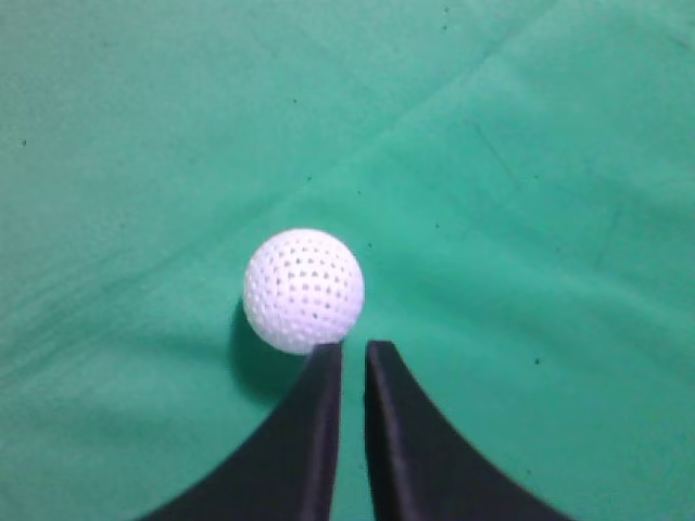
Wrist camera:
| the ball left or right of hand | left |
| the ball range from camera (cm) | 16 |
